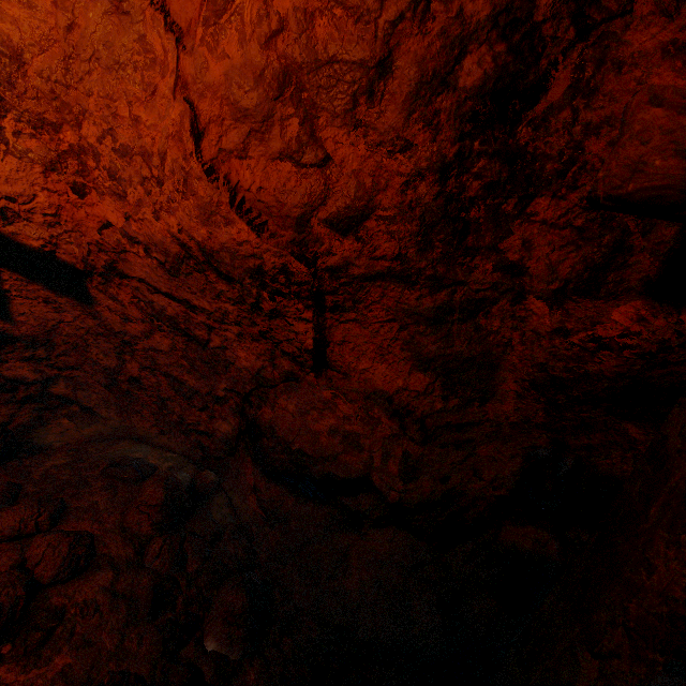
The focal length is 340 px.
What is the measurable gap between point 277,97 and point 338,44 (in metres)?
0.28

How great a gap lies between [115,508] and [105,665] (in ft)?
2.46

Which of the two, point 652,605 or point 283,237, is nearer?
point 652,605

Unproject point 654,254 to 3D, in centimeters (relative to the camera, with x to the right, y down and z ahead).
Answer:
(103, -29, 114)

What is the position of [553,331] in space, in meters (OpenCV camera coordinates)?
(0.81, -0.04, 1.32)

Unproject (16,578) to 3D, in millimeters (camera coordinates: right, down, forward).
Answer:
(-1496, 1078, 1572)

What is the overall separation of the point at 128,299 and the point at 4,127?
0.98m

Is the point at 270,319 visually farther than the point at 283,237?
Yes

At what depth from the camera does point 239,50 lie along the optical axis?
1.30m

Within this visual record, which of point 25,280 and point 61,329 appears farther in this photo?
point 61,329

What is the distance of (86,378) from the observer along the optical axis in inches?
94.7

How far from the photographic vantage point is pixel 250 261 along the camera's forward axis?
1554 millimetres

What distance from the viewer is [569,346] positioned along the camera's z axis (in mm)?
1318

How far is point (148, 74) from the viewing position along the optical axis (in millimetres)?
1520

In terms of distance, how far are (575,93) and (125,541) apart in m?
2.85

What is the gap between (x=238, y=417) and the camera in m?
2.19

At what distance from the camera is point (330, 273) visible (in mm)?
1484

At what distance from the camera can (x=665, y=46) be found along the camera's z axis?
1010 millimetres

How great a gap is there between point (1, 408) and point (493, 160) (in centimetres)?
320

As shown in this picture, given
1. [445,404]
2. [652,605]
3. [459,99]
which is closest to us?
[652,605]

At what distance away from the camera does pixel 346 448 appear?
180cm

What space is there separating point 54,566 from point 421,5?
109 inches

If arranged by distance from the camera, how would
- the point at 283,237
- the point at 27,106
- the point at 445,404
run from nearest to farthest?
1. the point at 283,237
2. the point at 445,404
3. the point at 27,106
